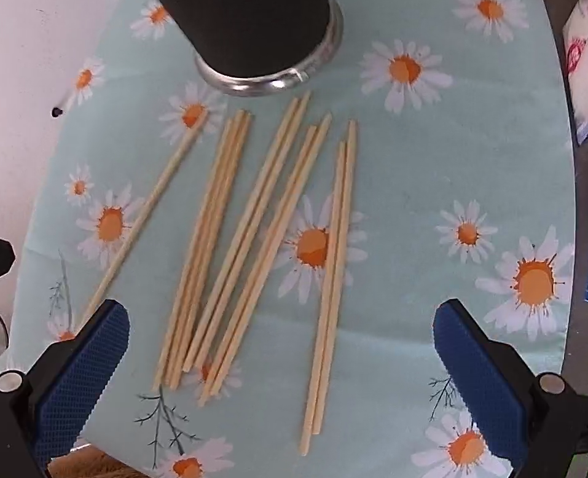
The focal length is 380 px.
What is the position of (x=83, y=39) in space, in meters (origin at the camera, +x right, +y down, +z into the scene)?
(-0.956, -0.886, 1.337)

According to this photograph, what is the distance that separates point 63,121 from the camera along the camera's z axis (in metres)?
0.298

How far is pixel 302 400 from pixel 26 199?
155.0 centimetres

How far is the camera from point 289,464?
8.09 inches

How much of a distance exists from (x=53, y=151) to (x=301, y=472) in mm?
334

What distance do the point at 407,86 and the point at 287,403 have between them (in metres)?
0.215

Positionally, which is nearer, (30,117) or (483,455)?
(483,455)

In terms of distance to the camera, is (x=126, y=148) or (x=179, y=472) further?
(x=126, y=148)

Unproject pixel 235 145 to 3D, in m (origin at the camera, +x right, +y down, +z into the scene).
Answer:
(-0.039, -0.062, 0.246)

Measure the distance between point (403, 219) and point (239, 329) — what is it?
118 mm

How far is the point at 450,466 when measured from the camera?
0.184m

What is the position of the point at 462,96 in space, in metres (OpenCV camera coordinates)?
(0.112, -0.091, 0.218)

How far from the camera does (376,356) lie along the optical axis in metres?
0.207

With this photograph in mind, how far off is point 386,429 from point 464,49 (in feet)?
0.830

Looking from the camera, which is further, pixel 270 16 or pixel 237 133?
pixel 237 133

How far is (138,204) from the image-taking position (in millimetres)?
260

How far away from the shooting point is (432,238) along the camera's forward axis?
210 mm

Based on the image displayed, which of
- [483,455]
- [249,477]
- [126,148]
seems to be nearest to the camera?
[483,455]

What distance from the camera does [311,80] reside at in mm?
244

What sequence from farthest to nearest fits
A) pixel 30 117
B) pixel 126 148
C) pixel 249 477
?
pixel 30 117 > pixel 126 148 > pixel 249 477

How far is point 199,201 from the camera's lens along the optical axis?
0.814ft

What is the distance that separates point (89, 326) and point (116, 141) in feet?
0.752

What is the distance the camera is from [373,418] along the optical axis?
0.658 ft
